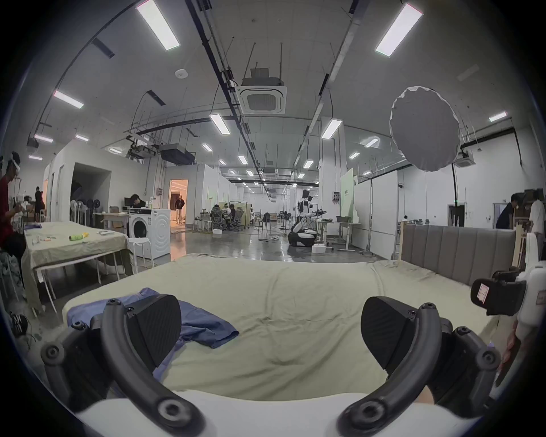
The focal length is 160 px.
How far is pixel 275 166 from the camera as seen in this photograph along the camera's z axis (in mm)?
9123

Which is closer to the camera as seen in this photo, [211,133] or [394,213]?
[394,213]

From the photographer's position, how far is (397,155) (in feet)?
24.299

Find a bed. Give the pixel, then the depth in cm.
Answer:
(295, 295), 68.9 cm

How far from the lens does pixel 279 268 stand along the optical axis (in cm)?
108.2

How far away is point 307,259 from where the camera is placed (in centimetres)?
309.6

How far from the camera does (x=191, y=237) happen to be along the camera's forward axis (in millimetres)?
4841

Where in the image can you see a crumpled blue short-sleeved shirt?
(204, 324)

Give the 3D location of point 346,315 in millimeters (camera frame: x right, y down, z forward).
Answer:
(274, 361, 496)

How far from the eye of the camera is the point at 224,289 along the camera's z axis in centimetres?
70.8

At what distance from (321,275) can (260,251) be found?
9.279 feet

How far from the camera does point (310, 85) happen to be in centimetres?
422.3

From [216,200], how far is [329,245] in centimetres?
628.9

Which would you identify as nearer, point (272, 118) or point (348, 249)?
point (348, 249)

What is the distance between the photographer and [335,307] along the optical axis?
1.849ft

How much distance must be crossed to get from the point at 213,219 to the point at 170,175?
351.6cm

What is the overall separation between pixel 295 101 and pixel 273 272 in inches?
259.39

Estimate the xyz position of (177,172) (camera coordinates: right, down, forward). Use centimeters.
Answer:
(-477.9, -236.1, 701.2)

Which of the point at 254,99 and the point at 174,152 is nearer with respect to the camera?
the point at 254,99
